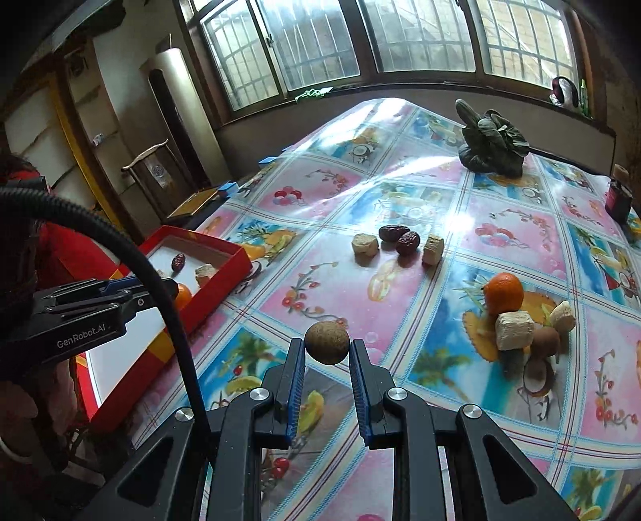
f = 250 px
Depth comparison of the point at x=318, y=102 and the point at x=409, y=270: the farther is the point at x=318, y=102.
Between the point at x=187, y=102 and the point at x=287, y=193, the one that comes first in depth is the point at x=287, y=193.
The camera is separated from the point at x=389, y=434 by 6.4cm.
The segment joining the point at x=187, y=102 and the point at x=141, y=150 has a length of 50.0cm.
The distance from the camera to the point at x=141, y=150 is 129.5cm.
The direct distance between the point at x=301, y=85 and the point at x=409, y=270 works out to 177.9cm.
